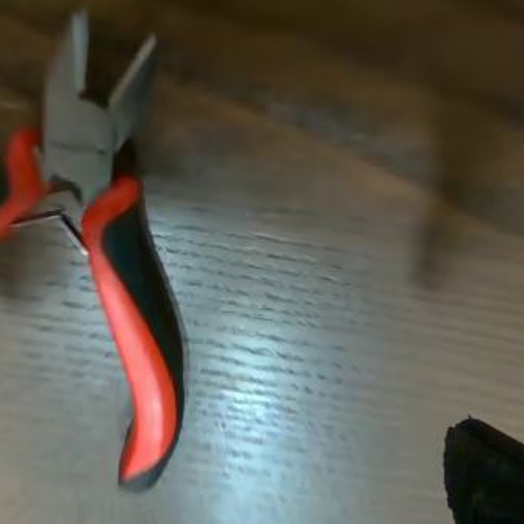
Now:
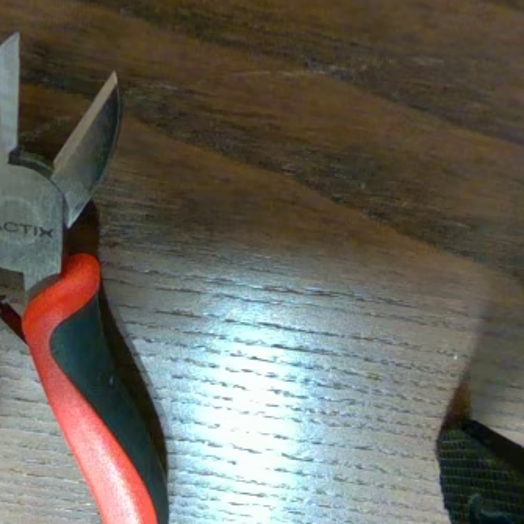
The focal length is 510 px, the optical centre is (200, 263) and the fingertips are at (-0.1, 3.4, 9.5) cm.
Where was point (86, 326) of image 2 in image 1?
[127, 229]
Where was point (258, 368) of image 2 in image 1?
[255, 275]
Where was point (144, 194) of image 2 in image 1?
[169, 132]
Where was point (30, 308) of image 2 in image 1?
[87, 210]
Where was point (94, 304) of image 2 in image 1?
[133, 212]
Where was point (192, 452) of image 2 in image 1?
[203, 353]
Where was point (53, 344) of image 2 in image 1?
[103, 238]
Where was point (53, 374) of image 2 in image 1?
[102, 266]
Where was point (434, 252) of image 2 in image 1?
[385, 177]
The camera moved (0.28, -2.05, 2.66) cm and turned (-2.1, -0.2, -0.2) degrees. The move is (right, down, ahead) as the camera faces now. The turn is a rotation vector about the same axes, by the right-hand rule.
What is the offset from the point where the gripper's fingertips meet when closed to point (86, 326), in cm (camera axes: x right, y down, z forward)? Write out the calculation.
Match in image 1: (127, 229)
Lens distortion: small
With the camera's turn undone = (127, 229) rotated by (2.1, 0.2, 0.2) degrees = (129, 210)
Parallax in y = 210 - 326 = -116 px
Pixels from centre = 210 - 263 = -53 px
Depth = (focal length * move down - pixels from centre * move ahead) / parallax = (510 * (-2.05) - (-53) * 2.66) / (-116) = (-1045.5 - (-140.98)) / (-116) = -904.52 / (-116) = 7.8 cm
Right of the camera = (x - centre x) * depth / focal length = (86 - 200) * 7.8 / 510 = -1.7 cm
Down from the camera = (y - centre y) * depth / focal length = (326 - 263) * 7.8 / 510 = 1.0 cm
Offset = (right, down, depth) - fingertips = (-1.7, 1.0, 7.8) - (-0.1, 3.4, 9.5) = (-1.6, -2.4, -1.7) cm
Would the fingertips close on that exact spot? no
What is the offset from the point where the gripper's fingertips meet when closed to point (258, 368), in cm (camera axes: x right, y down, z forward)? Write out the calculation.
Match in image 1: (255, 275)
Lens distortion: small
With the camera's turn undone = (255, 275) rotated by (2.1, 0.2, 0.2) degrees = (257, 257)
Parallax in y = 257 - 368 = -111 px
Pixels from centre = 257 - 263 = -6 px
Depth = (focal length * move down - pixels from centre * move ahead) / parallax = (510 * (-2.05) - (-6) * 2.66) / (-111) = (-1045.5 - (-15.96)) / (-111) = -1029.54 / (-111) = 9.3 cm
Right of the camera = (x - centre x) * depth / focal length = (258 - 200) * 9.3 / 510 = 1.1 cm
Down from the camera = (y - centre y) * depth / focal length = (368 - 263) * 9.3 / 510 = 1.9 cm
Offset = (right, down, depth) - fingertips = (1.1, 1.9, 9.3) - (-0.1, 3.4, 9.5) = (1.2, -1.5, -0.2) cm
Would the fingertips close on that exact spot? maybe
